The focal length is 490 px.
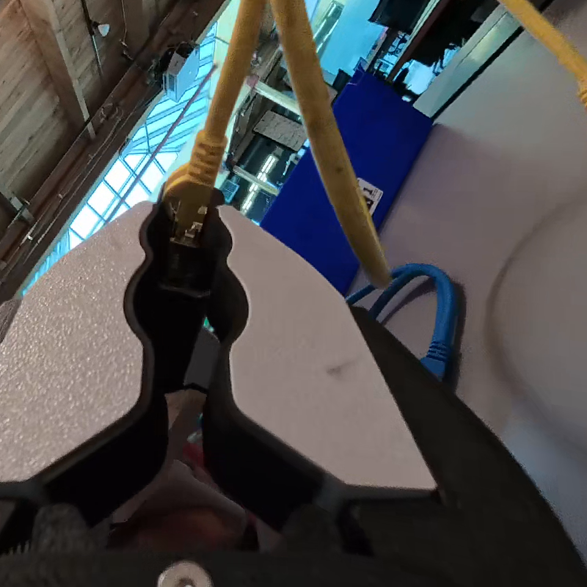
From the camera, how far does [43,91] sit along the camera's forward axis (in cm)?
432.7

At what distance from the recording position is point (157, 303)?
129 mm

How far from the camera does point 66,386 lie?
73 millimetres

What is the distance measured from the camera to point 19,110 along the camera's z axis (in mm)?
4142

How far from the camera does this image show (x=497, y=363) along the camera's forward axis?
199mm

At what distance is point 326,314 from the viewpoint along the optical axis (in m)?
0.10

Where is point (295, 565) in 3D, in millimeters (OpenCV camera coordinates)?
(-1, 29, 56)

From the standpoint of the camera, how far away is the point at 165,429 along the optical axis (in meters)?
0.09

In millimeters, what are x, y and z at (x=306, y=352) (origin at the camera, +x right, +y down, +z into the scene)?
(1, 10, 88)

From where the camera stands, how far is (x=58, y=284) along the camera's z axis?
91 mm

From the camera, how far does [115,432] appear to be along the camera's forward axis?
0.07 metres
